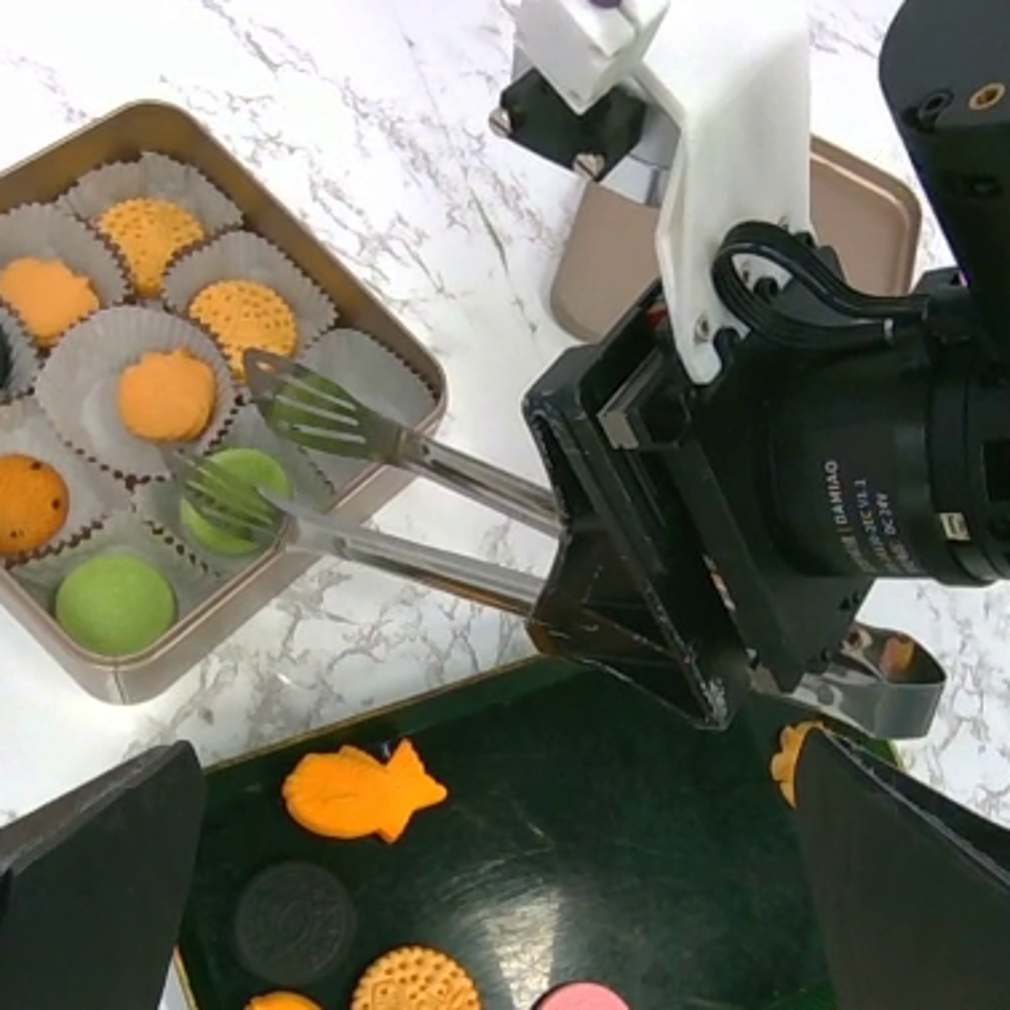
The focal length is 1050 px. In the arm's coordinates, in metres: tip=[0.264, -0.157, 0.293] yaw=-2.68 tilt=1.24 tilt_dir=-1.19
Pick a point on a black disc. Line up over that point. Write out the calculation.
Black disc: at (295, 917)
Where the gripper would land: (324, 922)
Offset right in the image ≈ -0.010 m
Offset up in the image ≈ 0.002 m
Image right, in the arm's axes = (cos(yaw), sin(yaw)) = (cos(-2.68), sin(-2.68)) = (-0.895, -0.445)
Image up, in the arm's axes = (-sin(yaw), cos(yaw)) = (0.445, -0.895)
Move = offset right · image right + offset up · image up = -0.010 · (-0.895, -0.445) + 0.002 · (0.445, -0.895) = (0.010, 0.003) m
Goal = tip + move = (0.264, -0.157) + (0.010, 0.003) = (0.274, -0.154) m
Length of the move = √(0.010² + 0.003²) = 0.010 m
Lined up before the move (within 0.02 m)? 0.010 < 0.02, so yes
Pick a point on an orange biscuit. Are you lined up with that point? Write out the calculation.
Orange biscuit: at (415, 997)
Where the gripper would land: (324, 922)
Offset right in the image ≈ 0.036 m
Offset up in the image ≈ -0.027 m
Image right, in the arm's axes = (cos(yaw), sin(yaw)) = (cos(-2.68), sin(-2.68)) = (-0.895, -0.445)
Image up, in the arm's axes = (-sin(yaw), cos(yaw)) = (0.445, -0.895)
Move = offset right · image right + offset up · image up = 0.036 · (-0.895, -0.445) + (-0.027) · (0.445, -0.895) = (-0.044, 0.008) m
Goal = tip + move = (0.264, -0.157) + (-0.044, 0.008) = (0.220, -0.149) m
Length of the move = √((-0.044)² + 0.008²) = 0.045 m
Lined up (within 0.02 m)? 0.045 ≥ 0.02, so no
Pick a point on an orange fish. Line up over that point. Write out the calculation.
Orange fish: at (343, 797)
Where the gripper would land: (324, 922)
Offset right in the image ≈ 0.004 m
Offset up in the image ≈ 0.046 m
Image right, in the arm's axes = (cos(yaw), sin(yaw)) = (cos(-2.68), sin(-2.68)) = (-0.895, -0.445)
Image up, in the arm's axes = (-sin(yaw), cos(yaw)) = (0.445, -0.895)
Move = offset right · image right + offset up · image up = 0.004 · (-0.895, -0.445) + 0.046 · (0.445, -0.895) = (0.017, -0.043) m
Goal = tip + move = (0.264, -0.157) + (0.017, -0.043) = (0.281, -0.200) m
Length of the move = √(0.017² + (-0.043)²) = 0.046 m
Lined up before the move (within 0.02 m)? 0.046 ≥ 0.02, so no
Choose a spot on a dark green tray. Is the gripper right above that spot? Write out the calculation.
Dark green tray: at (610, 843)
Where the gripper would land: (324, 922)
Offset right in the image ≈ 0.118 m
Offset up in the image ≈ 0.036 m
Image right, in the arm's axes = (cos(yaw), sin(yaw)) = (cos(-2.68), sin(-2.68)) = (-0.895, -0.445)
Image up, in the arm's axes = (-sin(yaw), cos(yaw)) = (0.445, -0.895)
Move = offset right · image right + offset up · image up = 0.118 · (-0.895, -0.445) + 0.036 · (0.445, -0.895) = (-0.090, -0.085) m
Goal = tip + move = (0.264, -0.157) + (-0.090, -0.085) = (0.174, -0.242) m
Length of the move = √((-0.090)² + (-0.085)²) = 0.124 m
Lined up (within 0.02 m)? 0.124 ≥ 0.02, so no
